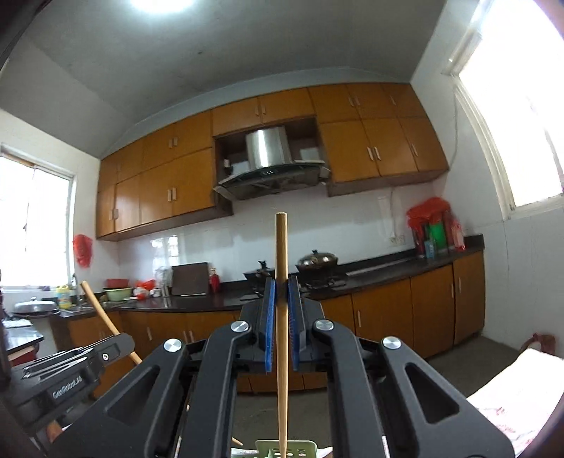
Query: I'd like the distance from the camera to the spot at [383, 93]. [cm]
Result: I'd estimate 159.9 centimeters.
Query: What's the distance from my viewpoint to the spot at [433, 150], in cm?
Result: Maybe 148.2 centimeters.
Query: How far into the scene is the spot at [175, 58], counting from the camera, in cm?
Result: It's about 126.8 centimeters away.
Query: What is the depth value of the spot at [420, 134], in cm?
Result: Depth: 151.3 centimeters.
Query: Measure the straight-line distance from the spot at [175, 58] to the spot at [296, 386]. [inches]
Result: My estimate is 108.2 inches.
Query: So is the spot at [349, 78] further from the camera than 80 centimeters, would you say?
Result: Yes.
